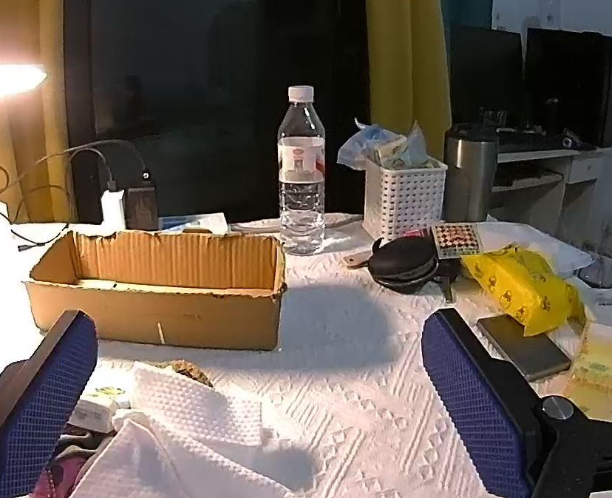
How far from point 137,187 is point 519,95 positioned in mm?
1697

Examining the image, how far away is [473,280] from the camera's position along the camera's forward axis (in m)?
0.56

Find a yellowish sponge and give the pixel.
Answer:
(192, 372)

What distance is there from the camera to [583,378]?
0.31m

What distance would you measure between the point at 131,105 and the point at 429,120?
781mm

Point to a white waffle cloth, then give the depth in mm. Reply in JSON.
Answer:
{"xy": [177, 472], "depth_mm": 261}

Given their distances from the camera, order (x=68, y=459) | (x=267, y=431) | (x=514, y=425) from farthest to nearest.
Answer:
1. (x=267, y=431)
2. (x=68, y=459)
3. (x=514, y=425)

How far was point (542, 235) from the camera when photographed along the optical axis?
0.56 metres

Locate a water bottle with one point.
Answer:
(301, 172)

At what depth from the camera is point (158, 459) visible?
0.25 m

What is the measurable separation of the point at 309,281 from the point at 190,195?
0.65 meters

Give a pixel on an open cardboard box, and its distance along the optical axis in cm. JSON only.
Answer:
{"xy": [159, 294], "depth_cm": 39.2}

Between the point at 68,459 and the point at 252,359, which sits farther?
the point at 252,359

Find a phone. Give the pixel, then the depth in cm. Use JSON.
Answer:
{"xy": [525, 346], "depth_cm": 41.8}

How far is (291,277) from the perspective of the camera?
572 millimetres

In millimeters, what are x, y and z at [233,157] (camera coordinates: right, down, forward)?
(-184, -231, 1137)

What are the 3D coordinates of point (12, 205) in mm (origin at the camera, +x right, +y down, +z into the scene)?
(-529, -65, 699)

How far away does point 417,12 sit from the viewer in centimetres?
105.0

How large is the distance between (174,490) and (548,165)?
1.72m

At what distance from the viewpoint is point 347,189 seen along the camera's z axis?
1.28 meters

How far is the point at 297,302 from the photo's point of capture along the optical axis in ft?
1.70

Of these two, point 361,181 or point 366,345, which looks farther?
point 361,181
